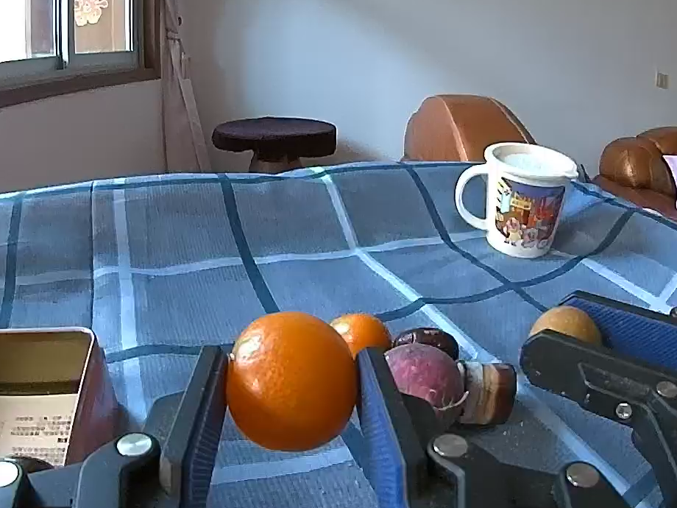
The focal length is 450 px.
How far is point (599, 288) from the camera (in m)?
0.342
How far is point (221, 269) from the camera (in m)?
0.370
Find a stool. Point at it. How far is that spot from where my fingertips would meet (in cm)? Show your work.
Where the fingertips would meet: pixel (285, 359), depth ≈ 13.1 cm
Stool: pixel (276, 140), depth ≈ 209.2 cm
Forward = object depth − fingertip depth = 209.2 − 13.1 = 196.1 cm
Right of the fingertips ≈ -4.8 cm
Down from the fingertips ≈ -50.6 cm
Straight-line distance = √(forward² + right² + down²) = √(196.1² + (-4.8)² + (-50.6)²) = 202.6 cm
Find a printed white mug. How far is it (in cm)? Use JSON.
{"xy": [530, 177], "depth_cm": 37.3}
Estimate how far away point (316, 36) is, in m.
2.367
